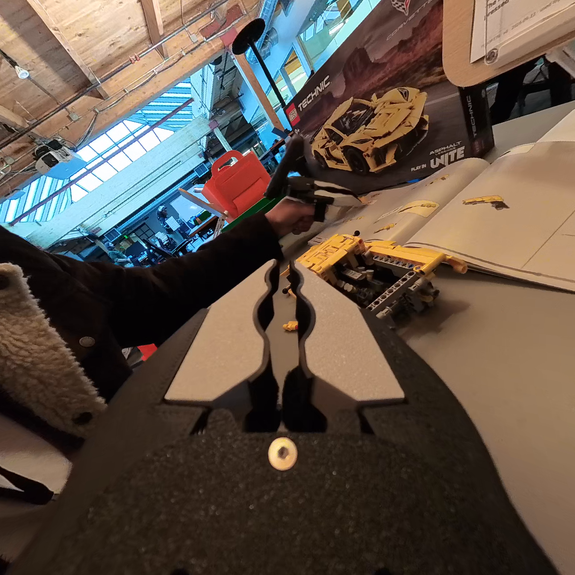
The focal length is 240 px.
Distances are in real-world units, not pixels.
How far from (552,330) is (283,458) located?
204mm

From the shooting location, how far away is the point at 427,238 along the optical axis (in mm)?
265

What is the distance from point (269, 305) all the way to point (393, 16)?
1.584ft

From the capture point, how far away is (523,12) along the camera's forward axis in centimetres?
23.2

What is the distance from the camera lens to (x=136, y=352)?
302.2 cm

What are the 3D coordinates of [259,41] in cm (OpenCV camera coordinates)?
(-52.2, -463.5, 454.5)

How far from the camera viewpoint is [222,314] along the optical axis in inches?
3.65

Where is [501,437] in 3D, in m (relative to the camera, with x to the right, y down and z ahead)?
(0.118, 0.083, 0.134)

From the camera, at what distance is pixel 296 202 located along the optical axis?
0.515 meters

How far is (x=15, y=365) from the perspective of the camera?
0.738 ft

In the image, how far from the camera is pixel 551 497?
0.360ft

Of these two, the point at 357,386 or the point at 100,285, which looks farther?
the point at 100,285

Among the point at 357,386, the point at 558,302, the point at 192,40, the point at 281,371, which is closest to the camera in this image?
the point at 357,386

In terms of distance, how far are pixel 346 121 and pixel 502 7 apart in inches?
10.83

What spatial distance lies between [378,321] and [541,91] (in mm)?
2942

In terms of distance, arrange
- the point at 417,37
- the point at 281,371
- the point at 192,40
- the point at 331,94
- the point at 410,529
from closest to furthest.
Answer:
the point at 410,529 → the point at 281,371 → the point at 417,37 → the point at 331,94 → the point at 192,40

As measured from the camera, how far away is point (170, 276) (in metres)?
0.482

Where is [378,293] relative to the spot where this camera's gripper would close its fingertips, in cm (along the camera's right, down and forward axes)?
(9.4, 2.1, 9.3)

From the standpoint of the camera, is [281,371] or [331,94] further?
[331,94]

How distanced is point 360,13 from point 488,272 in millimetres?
5625

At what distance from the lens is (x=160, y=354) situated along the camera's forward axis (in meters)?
0.077

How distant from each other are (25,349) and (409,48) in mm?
604

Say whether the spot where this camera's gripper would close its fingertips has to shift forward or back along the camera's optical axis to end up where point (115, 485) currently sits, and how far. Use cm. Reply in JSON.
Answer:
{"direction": "back", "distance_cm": 10.7}

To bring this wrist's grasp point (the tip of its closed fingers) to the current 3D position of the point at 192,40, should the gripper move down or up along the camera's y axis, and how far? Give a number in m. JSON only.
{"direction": "up", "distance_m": 4.100}

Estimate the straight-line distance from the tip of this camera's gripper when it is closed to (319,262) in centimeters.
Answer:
13.1

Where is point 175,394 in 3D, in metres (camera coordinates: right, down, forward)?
(-0.030, 0.029, 0.065)

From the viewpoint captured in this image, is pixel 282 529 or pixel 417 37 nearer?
pixel 282 529
